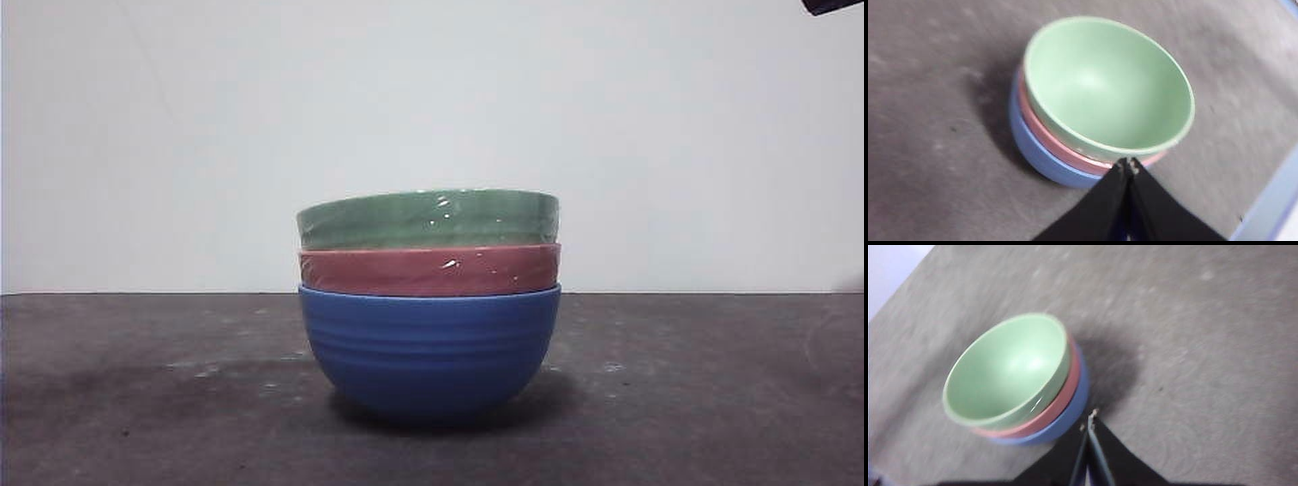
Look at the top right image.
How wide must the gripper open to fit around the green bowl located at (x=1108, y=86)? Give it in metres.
The green bowl located at (x=1108, y=86): about 0.143 metres.
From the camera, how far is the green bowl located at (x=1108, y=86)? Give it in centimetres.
Approximately 41.3 centimetres.
